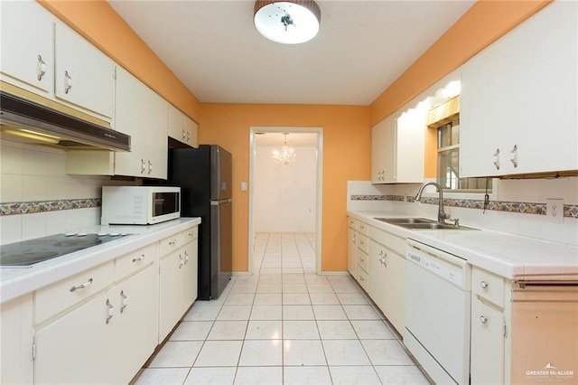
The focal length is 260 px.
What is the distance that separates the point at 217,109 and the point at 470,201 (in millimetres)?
3139

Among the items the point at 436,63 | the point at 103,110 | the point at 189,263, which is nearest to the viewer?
the point at 103,110

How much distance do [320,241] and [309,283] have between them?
1.96ft

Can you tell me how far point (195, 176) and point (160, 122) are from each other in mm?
622

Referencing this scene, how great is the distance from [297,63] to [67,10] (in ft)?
5.44

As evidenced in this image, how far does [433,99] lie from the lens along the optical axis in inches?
90.2

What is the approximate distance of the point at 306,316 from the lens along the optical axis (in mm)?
2453

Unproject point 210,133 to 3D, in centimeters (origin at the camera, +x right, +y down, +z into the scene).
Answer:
(-109, -83, 359)

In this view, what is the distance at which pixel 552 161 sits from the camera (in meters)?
1.17

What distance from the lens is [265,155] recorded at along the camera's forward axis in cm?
721

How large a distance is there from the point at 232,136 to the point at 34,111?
2.68 meters

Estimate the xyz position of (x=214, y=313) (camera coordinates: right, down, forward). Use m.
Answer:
(-0.73, 1.18, 2.52)

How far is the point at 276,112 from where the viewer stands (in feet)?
11.8

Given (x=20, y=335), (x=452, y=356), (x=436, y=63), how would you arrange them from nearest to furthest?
(x=20, y=335) < (x=452, y=356) < (x=436, y=63)

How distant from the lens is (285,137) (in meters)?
5.99

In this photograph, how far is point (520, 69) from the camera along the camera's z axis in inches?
51.9

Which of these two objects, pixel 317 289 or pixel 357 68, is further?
pixel 317 289

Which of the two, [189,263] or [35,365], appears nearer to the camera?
[35,365]

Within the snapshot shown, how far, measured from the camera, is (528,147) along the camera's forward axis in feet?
4.21

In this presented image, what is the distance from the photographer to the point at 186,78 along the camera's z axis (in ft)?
9.04

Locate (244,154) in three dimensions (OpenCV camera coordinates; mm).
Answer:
(-624, -536, 3590)

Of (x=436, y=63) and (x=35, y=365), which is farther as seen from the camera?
(x=436, y=63)

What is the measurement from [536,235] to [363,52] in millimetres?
1816
